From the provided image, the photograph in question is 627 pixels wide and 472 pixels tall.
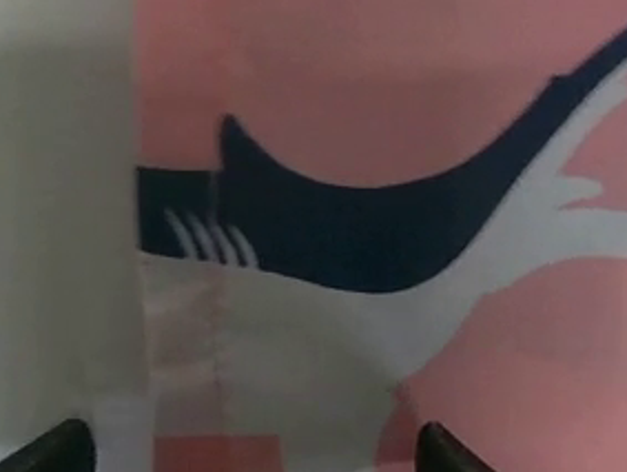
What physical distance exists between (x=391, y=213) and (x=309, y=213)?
0.01 metres

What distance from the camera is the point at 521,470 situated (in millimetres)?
163

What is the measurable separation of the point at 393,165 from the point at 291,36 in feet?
0.08

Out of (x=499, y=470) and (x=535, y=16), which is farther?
(x=499, y=470)

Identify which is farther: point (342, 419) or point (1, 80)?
point (342, 419)

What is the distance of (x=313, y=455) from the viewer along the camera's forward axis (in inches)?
6.13

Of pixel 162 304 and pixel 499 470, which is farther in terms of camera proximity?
pixel 499 470

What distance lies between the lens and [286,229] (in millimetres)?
139

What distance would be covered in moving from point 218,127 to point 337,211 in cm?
2.3

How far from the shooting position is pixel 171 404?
0.15 metres

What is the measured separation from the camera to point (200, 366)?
0.477 ft

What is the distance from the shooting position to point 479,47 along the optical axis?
133mm

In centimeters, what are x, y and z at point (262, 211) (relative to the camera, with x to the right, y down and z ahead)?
(-0.8, -0.4, 13.7)

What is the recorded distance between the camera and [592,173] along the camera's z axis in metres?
0.15

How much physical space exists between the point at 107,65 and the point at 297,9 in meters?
0.03

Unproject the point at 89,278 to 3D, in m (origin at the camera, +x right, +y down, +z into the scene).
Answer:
(-0.036, 0.007, 0.139)

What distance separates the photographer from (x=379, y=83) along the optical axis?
13.2 centimetres

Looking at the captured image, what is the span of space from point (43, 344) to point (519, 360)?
0.272 ft

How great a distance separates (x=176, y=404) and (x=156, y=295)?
0.02m

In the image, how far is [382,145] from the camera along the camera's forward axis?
0.447ft

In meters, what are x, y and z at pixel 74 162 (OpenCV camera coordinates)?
(-0.036, -0.011, 0.132)
